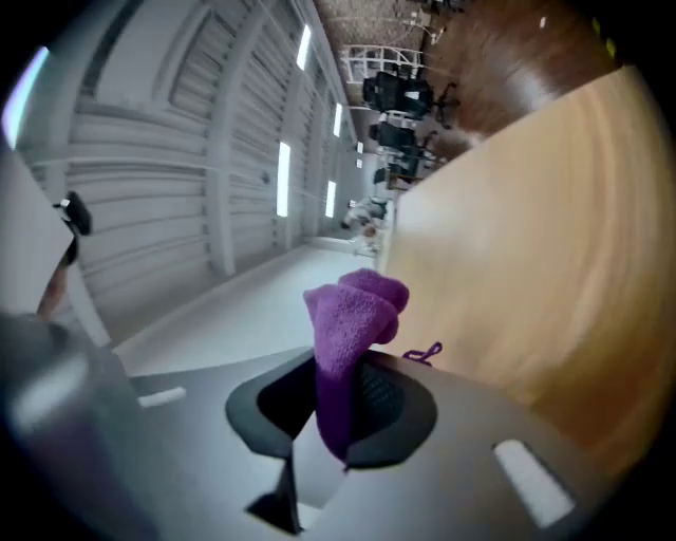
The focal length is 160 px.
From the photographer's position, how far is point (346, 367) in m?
0.08

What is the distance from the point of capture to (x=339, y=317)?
89mm

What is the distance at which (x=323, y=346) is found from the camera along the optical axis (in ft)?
0.29

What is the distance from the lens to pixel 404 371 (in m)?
0.07

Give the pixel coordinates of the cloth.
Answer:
(355, 312)

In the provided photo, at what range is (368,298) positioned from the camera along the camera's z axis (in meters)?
0.09

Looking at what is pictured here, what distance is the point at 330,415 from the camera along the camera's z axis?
8.2 centimetres
